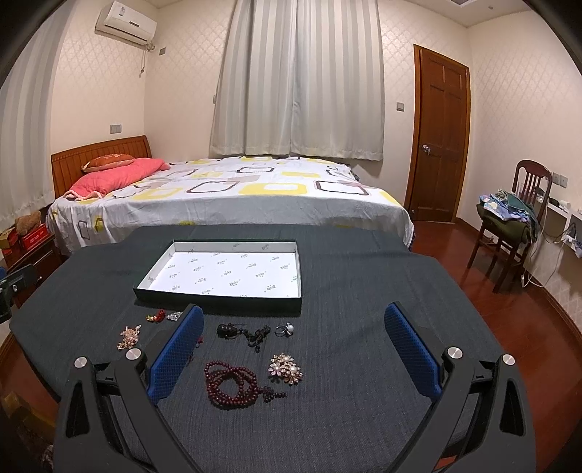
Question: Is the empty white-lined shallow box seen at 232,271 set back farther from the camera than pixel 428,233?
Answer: no

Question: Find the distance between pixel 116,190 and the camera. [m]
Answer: 1.043m

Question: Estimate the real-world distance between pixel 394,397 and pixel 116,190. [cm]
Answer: 158.7cm

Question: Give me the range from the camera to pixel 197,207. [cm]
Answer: 77.0cm

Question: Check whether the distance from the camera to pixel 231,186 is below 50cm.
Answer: no

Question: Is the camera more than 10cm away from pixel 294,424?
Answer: yes

